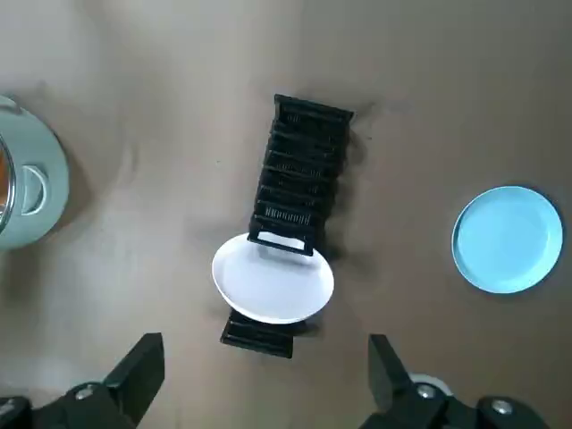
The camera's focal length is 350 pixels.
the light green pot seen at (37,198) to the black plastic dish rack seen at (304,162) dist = 15.9 in
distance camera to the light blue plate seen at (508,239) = 23.2 in
